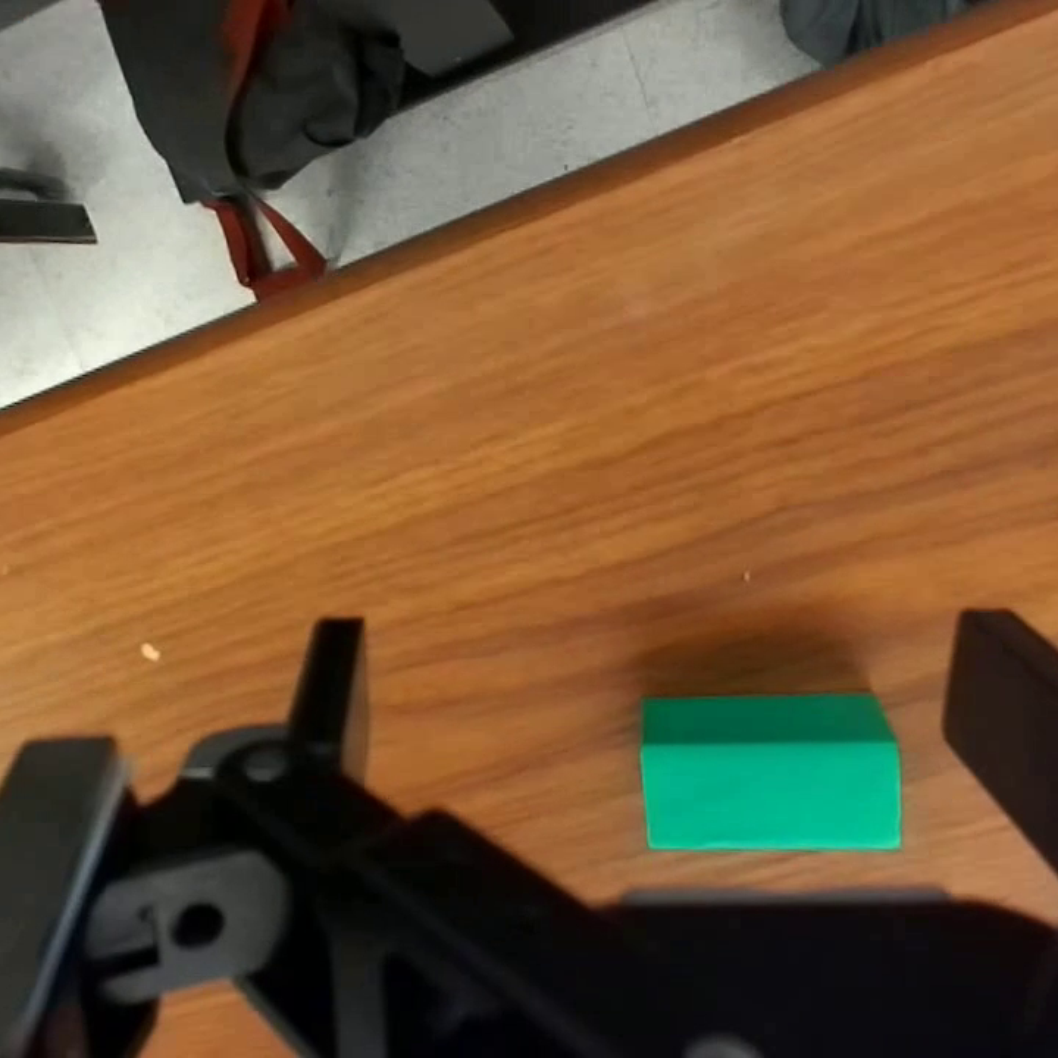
**Question:** Edge to edge, how wide is the green block @ column 773, row 794?
Options: 2.1 cm | 3.8 cm | 1.1 cm
**Answer:** 3.8 cm

**Question:** Please, the length of the green block @ column 773, row 794?
Options: 3.7 cm | 10.2 cm | 17.0 cm | 6.1 cm
**Answer:** 6.1 cm

**Question:** Where along the depth axis is the table @ column 484, row 484, counting from the camera?
Options: 66.0 cm | 28.1 cm | 18.4 cm | 43.1 cm
**Answer:** 28.1 cm

